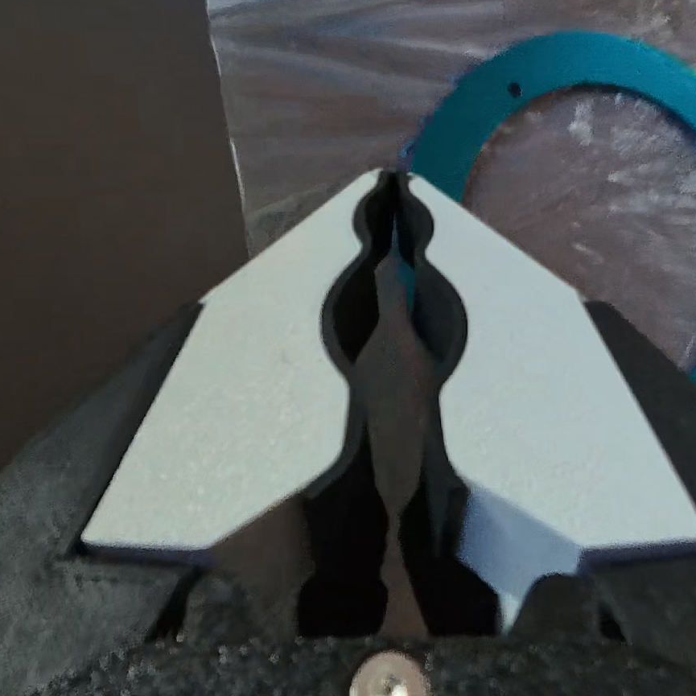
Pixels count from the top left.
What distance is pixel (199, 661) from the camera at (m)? 0.057 m
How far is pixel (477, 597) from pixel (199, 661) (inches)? 5.0 in
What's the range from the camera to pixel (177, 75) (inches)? 6.0 in
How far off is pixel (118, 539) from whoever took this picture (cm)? 7.0 cm
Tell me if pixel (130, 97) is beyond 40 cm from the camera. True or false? false
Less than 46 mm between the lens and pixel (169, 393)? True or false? false
